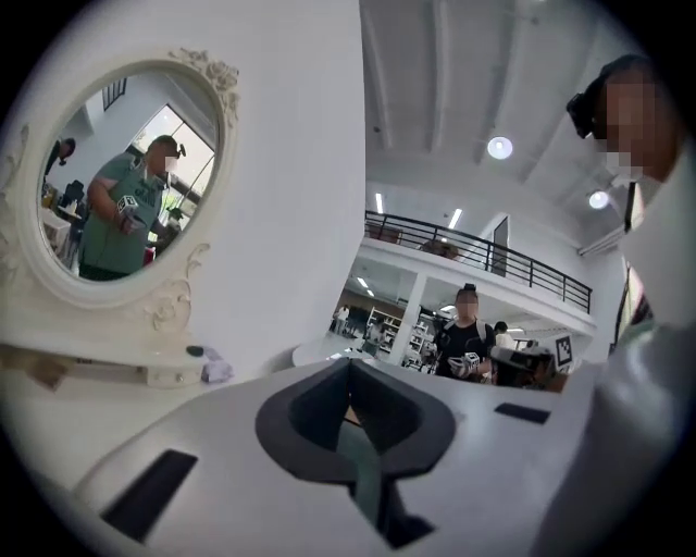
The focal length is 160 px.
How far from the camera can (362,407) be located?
0.091 m

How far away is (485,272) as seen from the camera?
3.032 metres

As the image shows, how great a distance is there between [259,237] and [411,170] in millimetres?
5835

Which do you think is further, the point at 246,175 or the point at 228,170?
the point at 246,175

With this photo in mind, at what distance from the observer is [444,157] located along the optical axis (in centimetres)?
390.9

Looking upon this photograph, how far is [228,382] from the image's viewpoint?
45.2 cm

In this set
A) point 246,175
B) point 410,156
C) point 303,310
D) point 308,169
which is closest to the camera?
point 246,175

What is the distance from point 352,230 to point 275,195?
103.8 centimetres

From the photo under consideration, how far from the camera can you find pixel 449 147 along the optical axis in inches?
143.65

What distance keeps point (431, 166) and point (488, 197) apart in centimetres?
212.8

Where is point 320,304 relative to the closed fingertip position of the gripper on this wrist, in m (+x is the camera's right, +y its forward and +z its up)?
(-0.239, 1.265, -0.162)

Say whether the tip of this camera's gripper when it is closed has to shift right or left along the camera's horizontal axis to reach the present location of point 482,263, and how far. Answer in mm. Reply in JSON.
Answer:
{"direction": "right", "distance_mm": 3465}

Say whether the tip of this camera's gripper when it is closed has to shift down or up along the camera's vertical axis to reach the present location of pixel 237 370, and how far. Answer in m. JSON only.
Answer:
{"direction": "down", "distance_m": 0.396}

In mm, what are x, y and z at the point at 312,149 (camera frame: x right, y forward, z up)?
(-171, 676, 637)

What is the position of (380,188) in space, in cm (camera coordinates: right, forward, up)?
(118.2, 544.3, 326.6)

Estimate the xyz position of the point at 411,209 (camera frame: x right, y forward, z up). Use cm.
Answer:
(238.4, 560.2, 258.3)

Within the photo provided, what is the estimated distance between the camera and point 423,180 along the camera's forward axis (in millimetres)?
4685

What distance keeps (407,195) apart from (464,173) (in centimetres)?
204.8

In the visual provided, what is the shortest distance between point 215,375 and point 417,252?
12.217 ft

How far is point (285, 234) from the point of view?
73.7cm

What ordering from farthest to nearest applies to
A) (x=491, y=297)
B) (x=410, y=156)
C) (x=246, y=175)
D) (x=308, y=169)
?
(x=410, y=156) > (x=491, y=297) > (x=308, y=169) > (x=246, y=175)

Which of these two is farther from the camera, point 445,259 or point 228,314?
point 445,259

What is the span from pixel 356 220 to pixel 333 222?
1.569 feet

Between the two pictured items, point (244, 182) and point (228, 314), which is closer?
point (244, 182)

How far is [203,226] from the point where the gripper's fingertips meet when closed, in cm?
55.3

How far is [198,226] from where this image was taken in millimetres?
366

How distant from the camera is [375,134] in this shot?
4157 millimetres
